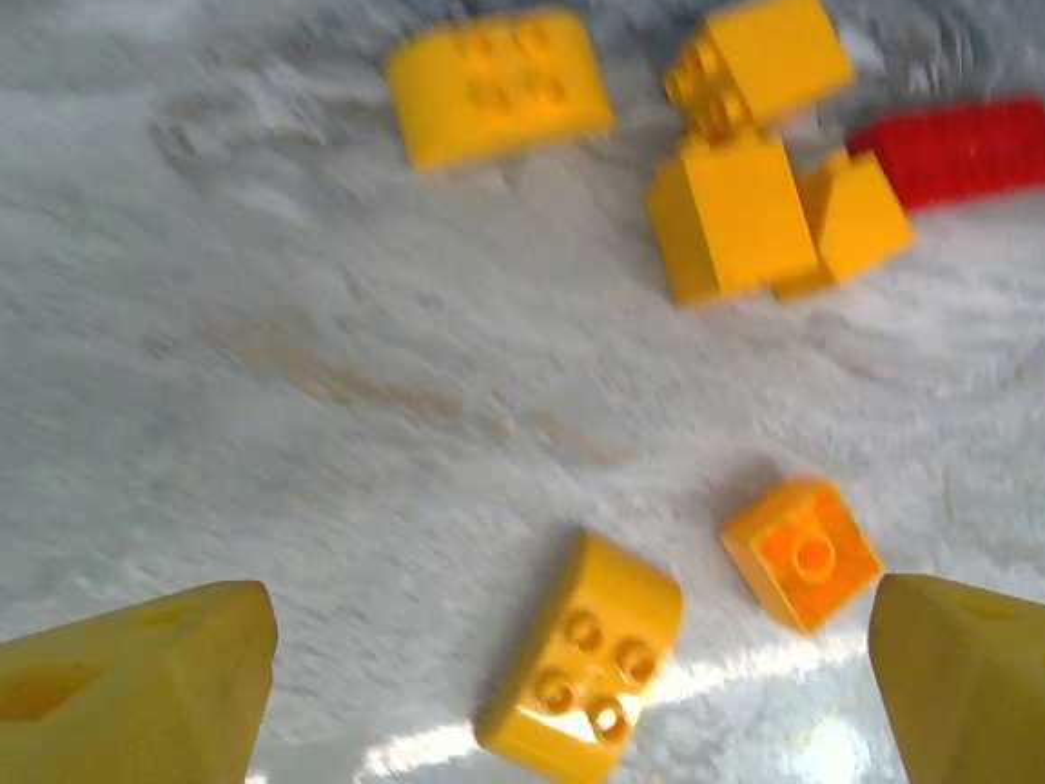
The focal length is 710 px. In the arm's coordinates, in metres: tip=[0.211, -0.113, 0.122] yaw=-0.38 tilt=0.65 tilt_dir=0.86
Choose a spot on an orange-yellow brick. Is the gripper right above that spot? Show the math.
Orange-yellow brick: at (797, 547)
Where the gripper would land: (473, 537)
Gap right in the image ≈ 0.090 m
Gap up in the image ≈ -0.003 m
Image right, in the arm's axes = (cos(yaw), sin(yaw)) = (cos(-0.38), sin(-0.38)) = (0.929, -0.371)
Image up, in the arm's axes = (-sin(yaw), cos(yaw)) = (0.371, 0.929)
Move = gap right × image right + gap up × image up = 0.090 × (0.929, -0.371) + (-0.003) × (0.371, 0.929) = (0.082, -0.036) m
Target = tip + move = (0.211, -0.113) + (0.082, -0.036) = (0.293, -0.149) m
Length of the move = √(0.082² + (-0.036)²) = 0.090 m
Lined up (within 0.02 m)? 0.090 ≥ 0.02, so no
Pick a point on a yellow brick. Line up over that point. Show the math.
Yellow brick: at (487, 86)
Where the gripper would land: (473, 537)
Gap right in the image ≈ -0.001 m
Gap up in the image ≈ 0.121 m
Image right, in the arm's axes = (cos(yaw), sin(yaw)) = (cos(-0.38), sin(-0.38)) = (0.929, -0.371)
Image up, in the arm's axes = (-sin(yaw), cos(yaw)) = (0.371, 0.929)
Move = gap right × image right + gap up × image up = -0.001 × (0.929, -0.371) + 0.121 × (0.371, 0.929) = (0.044, 0.113) m
Target = tip + move = (0.211, -0.113) + (0.044, 0.113) = (0.255, 0.000) m
Length of the move = √(0.044² + 0.113²) = 0.121 m
Lined up already (within 0.02 m)? 0.121 ≥ 0.02, so no
